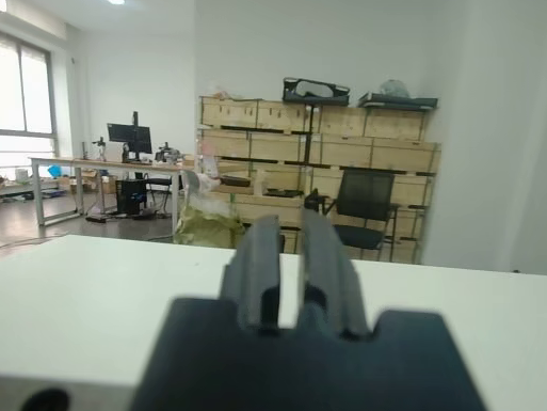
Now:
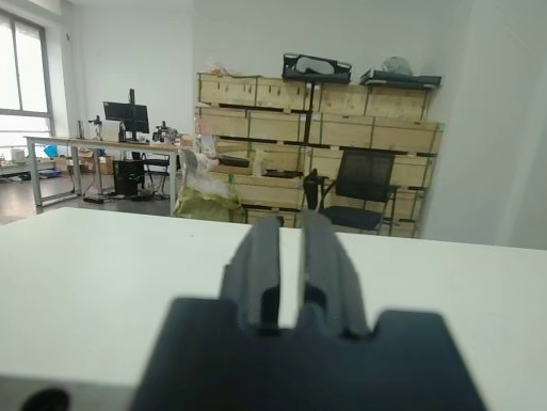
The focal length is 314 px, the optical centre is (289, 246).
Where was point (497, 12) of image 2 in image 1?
[491, 36]
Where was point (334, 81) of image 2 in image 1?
[333, 104]
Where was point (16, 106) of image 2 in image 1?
[21, 127]
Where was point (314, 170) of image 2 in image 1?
[314, 189]
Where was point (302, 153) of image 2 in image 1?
[302, 172]
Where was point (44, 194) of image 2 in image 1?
[46, 214]
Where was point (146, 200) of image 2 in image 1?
[148, 219]
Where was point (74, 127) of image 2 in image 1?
[78, 148]
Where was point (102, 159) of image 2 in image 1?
[105, 179]
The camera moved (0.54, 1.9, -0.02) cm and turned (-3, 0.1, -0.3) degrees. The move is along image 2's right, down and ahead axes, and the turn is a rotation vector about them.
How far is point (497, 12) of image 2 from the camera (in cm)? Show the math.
Same point in image 1: (491, 36)
Lens distortion: too large to triangulate
Estimated depth ≈ 195.9 cm
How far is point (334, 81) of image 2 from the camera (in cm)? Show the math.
Same point in image 1: (333, 104)
Lens distortion: small
Corrected for the turn = (333, 104) rotated by (3, -0.1, 0.3) degrees = (334, 84)
Shift in y = 84 - 81 = 3 px, too small to triangulate
Estimated depth ≈ 243.6 cm
